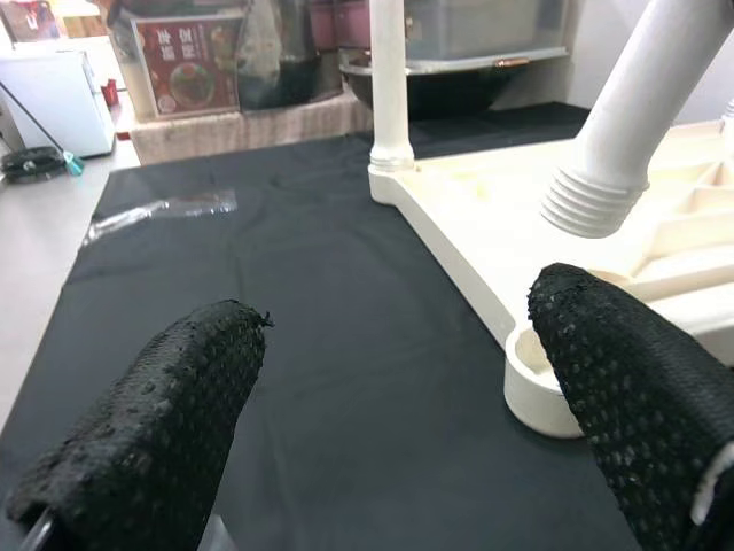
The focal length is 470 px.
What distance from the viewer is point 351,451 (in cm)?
24.5

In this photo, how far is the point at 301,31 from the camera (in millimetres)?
1014

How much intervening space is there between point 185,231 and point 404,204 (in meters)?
0.23

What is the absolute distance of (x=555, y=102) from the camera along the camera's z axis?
2.960 ft

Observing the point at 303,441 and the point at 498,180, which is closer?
the point at 303,441

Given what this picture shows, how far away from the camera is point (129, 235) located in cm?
48.9

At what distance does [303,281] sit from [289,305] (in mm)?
34

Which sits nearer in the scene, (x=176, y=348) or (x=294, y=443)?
(x=176, y=348)

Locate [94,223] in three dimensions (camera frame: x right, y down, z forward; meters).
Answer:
(-0.318, -0.060, 0.528)

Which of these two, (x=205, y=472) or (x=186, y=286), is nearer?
(x=205, y=472)

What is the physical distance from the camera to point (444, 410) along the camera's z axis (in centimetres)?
26.5

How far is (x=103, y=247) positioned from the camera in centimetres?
47.0

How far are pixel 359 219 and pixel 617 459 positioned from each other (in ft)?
1.40

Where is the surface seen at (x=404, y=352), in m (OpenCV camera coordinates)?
(0.021, 0.051, 0.309)

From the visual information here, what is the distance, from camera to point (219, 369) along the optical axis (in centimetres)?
7.8

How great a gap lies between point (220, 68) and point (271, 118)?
142mm

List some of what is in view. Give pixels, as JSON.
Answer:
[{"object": "leg", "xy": [591, 196]}]

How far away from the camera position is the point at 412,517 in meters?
0.21
